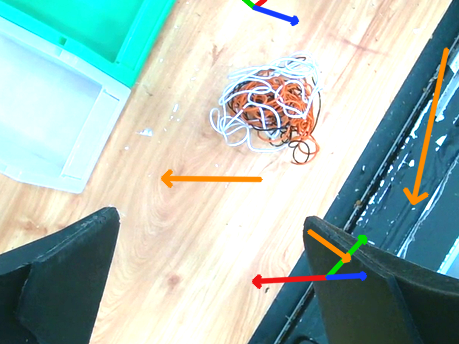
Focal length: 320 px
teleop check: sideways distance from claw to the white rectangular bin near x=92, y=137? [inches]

left 4.7 inches

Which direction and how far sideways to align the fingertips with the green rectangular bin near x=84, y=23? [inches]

left 5.6 inches

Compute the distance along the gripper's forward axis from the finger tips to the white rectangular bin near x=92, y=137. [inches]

5.9 inches

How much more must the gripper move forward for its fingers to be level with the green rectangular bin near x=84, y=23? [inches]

10.4 inches

